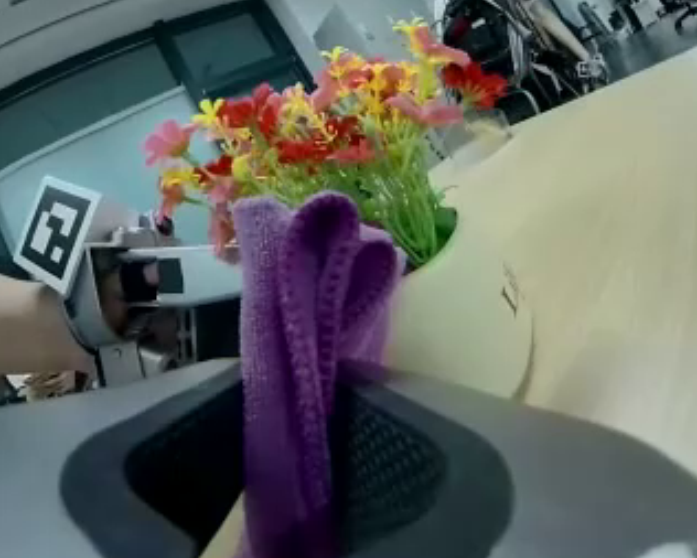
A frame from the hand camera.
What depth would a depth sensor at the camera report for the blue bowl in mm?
I don't see the blue bowl anywhere in the frame.
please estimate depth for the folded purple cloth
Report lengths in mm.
The folded purple cloth sits about 83mm away.
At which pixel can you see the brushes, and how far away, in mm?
No brushes in view, so I can't say.
